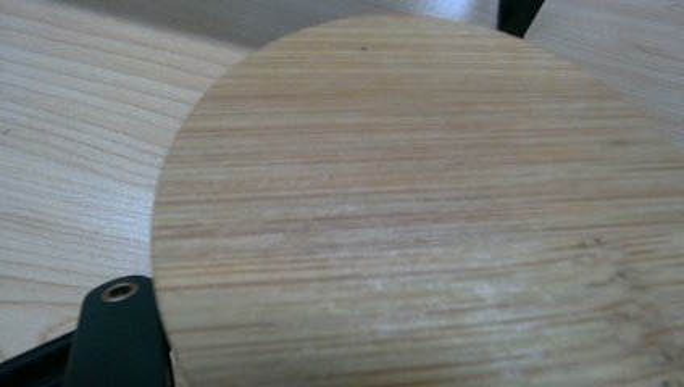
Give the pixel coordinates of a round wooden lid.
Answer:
(420, 212)

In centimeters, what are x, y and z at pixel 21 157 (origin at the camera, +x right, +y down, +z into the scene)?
(-13.1, -1.5, 14.3)

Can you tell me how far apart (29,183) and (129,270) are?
5.9cm

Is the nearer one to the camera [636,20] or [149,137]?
[149,137]

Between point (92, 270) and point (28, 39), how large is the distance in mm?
145

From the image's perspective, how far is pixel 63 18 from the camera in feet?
0.636

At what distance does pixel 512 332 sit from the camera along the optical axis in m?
0.050

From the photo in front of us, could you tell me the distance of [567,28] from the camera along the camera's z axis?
0.221 m

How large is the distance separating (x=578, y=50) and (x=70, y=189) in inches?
10.68

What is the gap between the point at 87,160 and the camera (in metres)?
0.145

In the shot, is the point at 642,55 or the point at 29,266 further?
the point at 642,55

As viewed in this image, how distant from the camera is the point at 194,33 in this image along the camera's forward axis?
19.4 centimetres

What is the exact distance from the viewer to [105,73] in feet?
0.567

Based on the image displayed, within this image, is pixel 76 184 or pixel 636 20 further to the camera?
pixel 636 20

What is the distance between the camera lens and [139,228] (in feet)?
0.428

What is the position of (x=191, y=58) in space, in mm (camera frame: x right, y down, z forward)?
(-78, -71, 182)

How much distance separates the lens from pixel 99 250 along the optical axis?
124 millimetres
